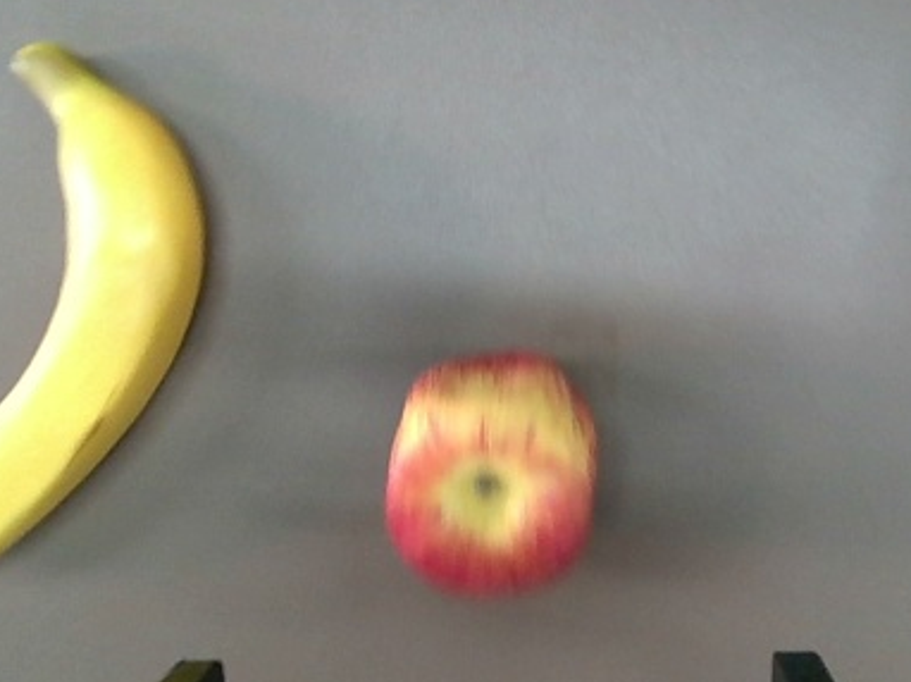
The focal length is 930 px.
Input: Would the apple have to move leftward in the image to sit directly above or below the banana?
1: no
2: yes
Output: 2
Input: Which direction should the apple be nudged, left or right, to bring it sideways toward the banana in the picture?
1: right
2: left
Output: 2
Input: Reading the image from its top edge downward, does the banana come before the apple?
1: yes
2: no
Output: 1
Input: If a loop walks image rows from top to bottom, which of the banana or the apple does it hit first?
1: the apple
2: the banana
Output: 2
